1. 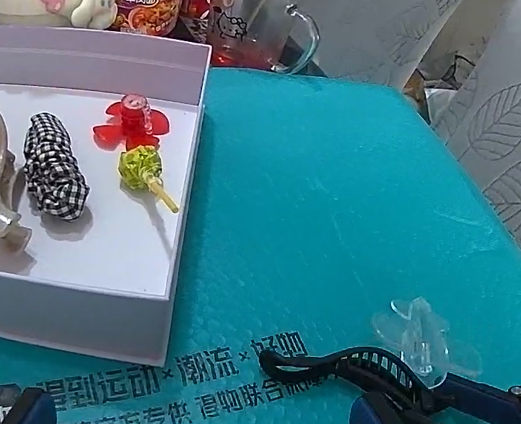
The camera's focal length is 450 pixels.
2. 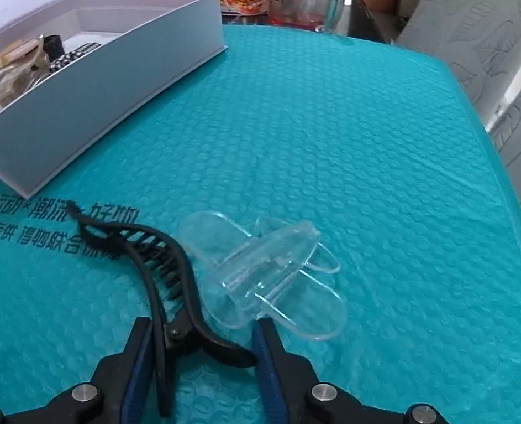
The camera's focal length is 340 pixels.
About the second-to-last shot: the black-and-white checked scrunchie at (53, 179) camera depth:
22 centimetres
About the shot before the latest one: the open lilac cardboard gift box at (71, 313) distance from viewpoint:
16 centimetres
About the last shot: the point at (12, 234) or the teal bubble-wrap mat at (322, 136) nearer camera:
the point at (12, 234)
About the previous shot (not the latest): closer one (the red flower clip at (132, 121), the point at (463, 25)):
the red flower clip at (132, 121)
